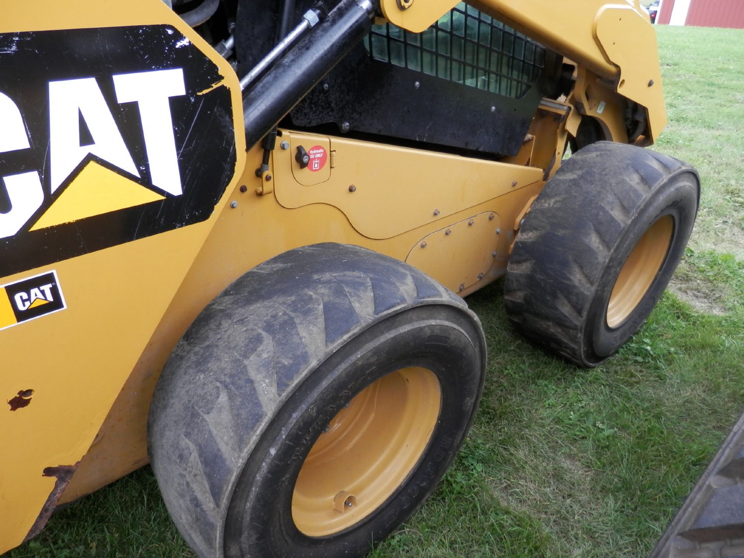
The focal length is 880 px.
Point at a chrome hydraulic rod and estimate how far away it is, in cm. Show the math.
Location: (281, 47)
Edges: (240, 87), (317, 12)
Size in pixels = sqrt((317 - 240)**2 + (87 - 12)**2) = 107 px
Physical size ~ 24.1 cm
Depth = focal length * physical size / size in pixels = 880 * 24.1 / 107 = 198.2 cm
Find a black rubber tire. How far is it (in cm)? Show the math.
Location: (595, 246)
Edges: (537, 342), (653, 152)
Size in pixels = sqrt((653 - 537)**2 + (342 - 152)**2) = 223 px
Physical size ~ 67.4 cm
Depth = focal length * physical size / size in pixels = 880 * 67.4 / 223 = 266.0 cm
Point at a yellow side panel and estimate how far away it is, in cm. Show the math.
Location: (396, 184)
Edges: (276, 184), (541, 177)
Size in pixels = sqrt((541 - 276)**2 + (184 - 177)**2) = 265 px
Physical size ~ 73.2 cm
Depth = focal length * physical size / size in pixels = 880 * 73.2 / 265 = 243.1 cm
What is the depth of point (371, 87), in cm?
229.4
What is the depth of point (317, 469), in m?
2.297
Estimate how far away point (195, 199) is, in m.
1.796
